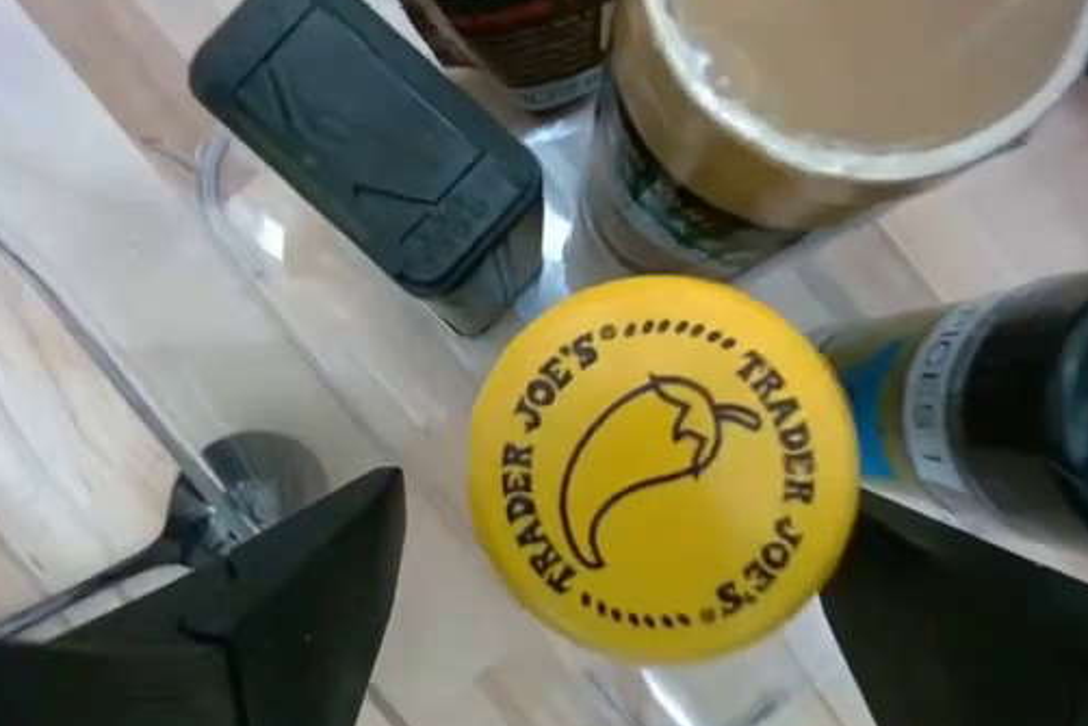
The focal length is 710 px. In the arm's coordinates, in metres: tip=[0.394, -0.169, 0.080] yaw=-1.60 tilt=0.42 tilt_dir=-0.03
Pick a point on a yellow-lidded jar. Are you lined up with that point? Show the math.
Yellow-lidded jar: at (666, 458)
Where the gripper would land: (609, 500)
Gap right in the picture ≈ 0.004 m
Gap up in the picture ≈ 0.007 m
Picture right, in the arm's axes = (cos(yaw), sin(yaw)) = (cos(-1.60), sin(-1.60)) = (-0.029, -1.000)
Picture up, in the arm's axes = (-sin(yaw), cos(yaw)) = (1.000, -0.029)
Move = gap right × picture right + gap up × picture up = 0.004 × (-0.029, -1.000) + 0.007 × (1.000, -0.029) = (0.007, -0.004) m
Goal = tip + move = (0.394, -0.169) + (0.007, -0.004) = (0.401, -0.173) m
Length of the move = √(0.007² + (-0.004)²) = 0.008 m
Lined up (within 0.02 m)? 0.008 < 0.02, so yes
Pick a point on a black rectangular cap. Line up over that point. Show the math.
Black rectangular cap: at (369, 148)
Where the gripper would land: (609, 500)
Gap right in the picture ≈ -0.039 m
Gap up in the picture ≈ 0.056 m
Picture right, in the arm's axes = (cos(yaw), sin(yaw)) = (cos(-1.60), sin(-1.60)) = (-0.029, -1.000)
Picture up, in the arm's axes = (-sin(yaw), cos(yaw)) = (1.000, -0.029)
Move = gap right × picture right + gap up × picture up = -0.039 × (-0.029, -1.000) + 0.056 × (1.000, -0.029) = (0.057, 0.037) m
Goal = tip + move = (0.394, -0.169) + (0.057, 0.037) = (0.451, -0.132) m
Length of the move = √(0.057² + 0.037²) = 0.068 m
Lined up already (within 0.02 m)? 0.068 ≥ 0.02, so no
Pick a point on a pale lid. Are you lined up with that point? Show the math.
Pale lid: at (850, 76)
Where the gripper would land: (609, 500)
Gap right in the picture ≈ 0.027 m
Gap up in the picture ≈ 0.054 m
Picture right, in the arm's axes = (cos(yaw), sin(yaw)) = (cos(-1.60), sin(-1.60)) = (-0.029, -1.000)
Picture up, in the arm's axes = (-sin(yaw), cos(yaw)) = (1.000, -0.029)
Move = gap right × picture right + gap up × picture up = 0.027 × (-0.029, -1.000) + 0.054 × (1.000, -0.029) = (0.053, -0.029) m
Goal = tip + move = (0.394, -0.169) + (0.053, -0.029) = (0.447, -0.198) m
Length of the move = √(0.053² + (-0.029)²) = 0.060 m
Lined up (within 0.02 m)? 0.060 ≥ 0.02, so no
